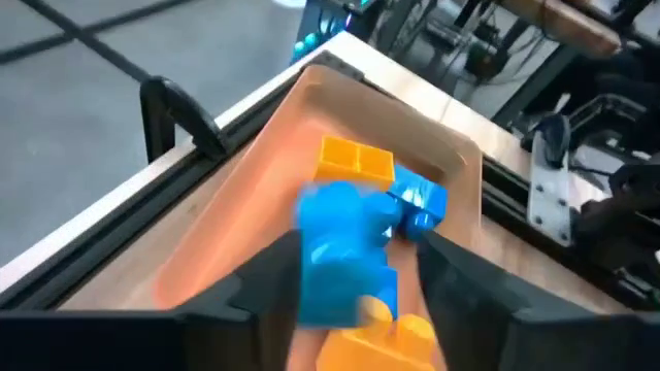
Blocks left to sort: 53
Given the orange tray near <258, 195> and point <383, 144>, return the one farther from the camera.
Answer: Point <383, 144>
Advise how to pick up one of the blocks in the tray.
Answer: Grip the block gently by two opposite sides and lift it straight up, clear of its neighbours.
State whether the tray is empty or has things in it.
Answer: The tray has several toy blocks in it.
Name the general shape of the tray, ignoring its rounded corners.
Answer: Rectangular
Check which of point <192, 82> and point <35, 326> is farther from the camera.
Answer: Point <192, 82>
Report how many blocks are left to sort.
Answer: 53 blocks
